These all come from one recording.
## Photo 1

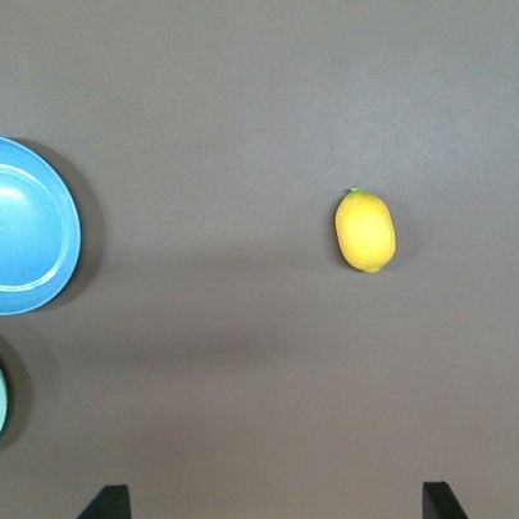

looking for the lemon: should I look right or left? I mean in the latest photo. Right
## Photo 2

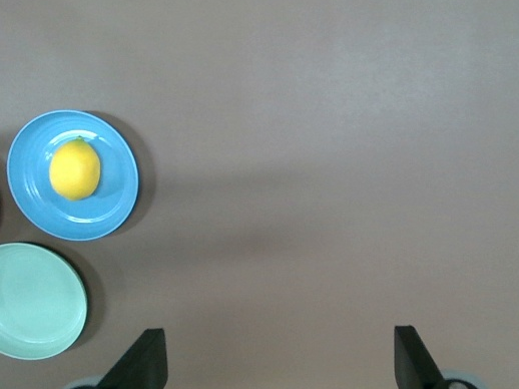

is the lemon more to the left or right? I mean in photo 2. Left
